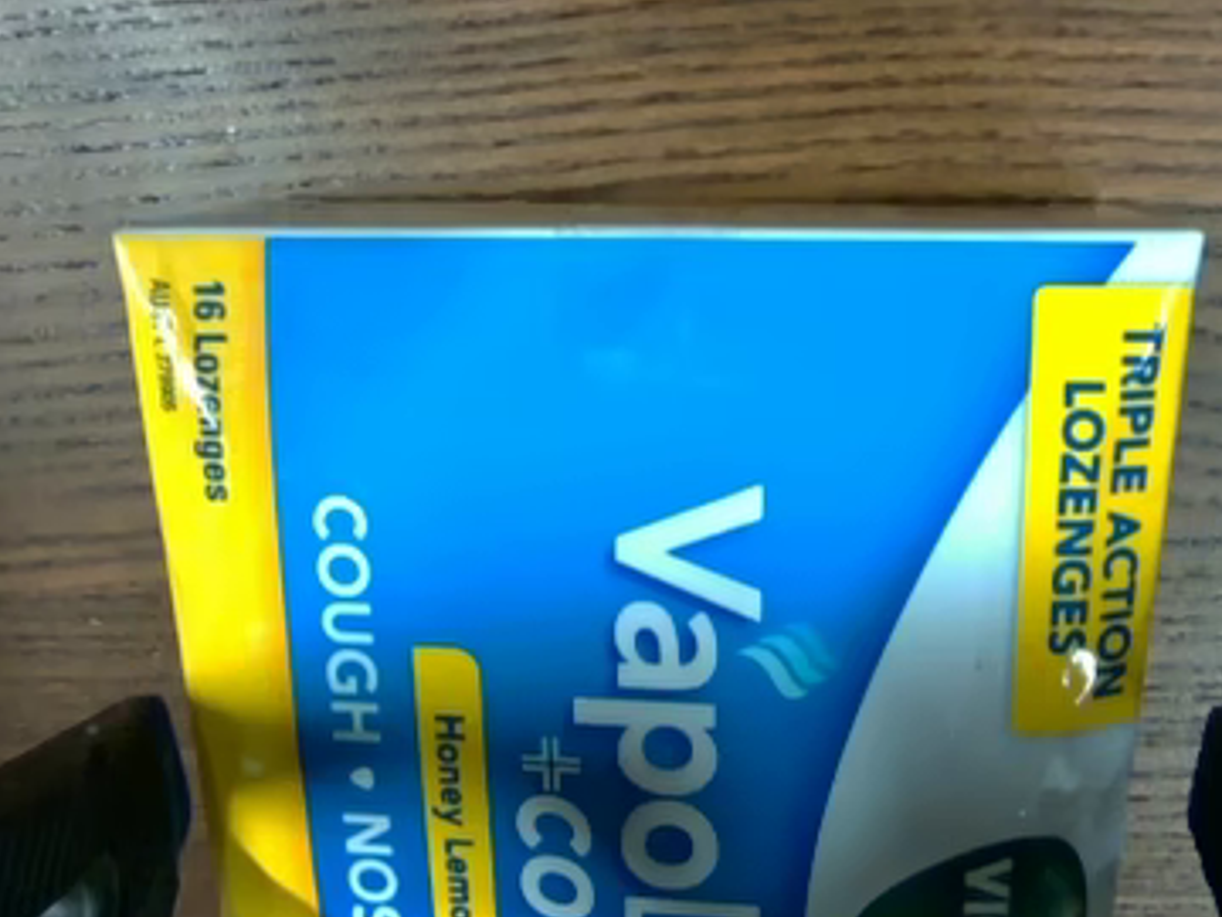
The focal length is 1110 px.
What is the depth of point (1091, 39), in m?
0.100
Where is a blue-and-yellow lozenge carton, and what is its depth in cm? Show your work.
Location: (656, 592)
Edge pixels: (178, 597), (1155, 597)
Apparent span = 1155 − 178 = 977 px
Real span ≈ 7.6 cm
Distance = focal length × real span ÷ apparent span = 1110 × 7.6 ÷ 977 = 8.6 cm
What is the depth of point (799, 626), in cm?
8.2
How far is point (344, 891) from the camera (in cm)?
9.2
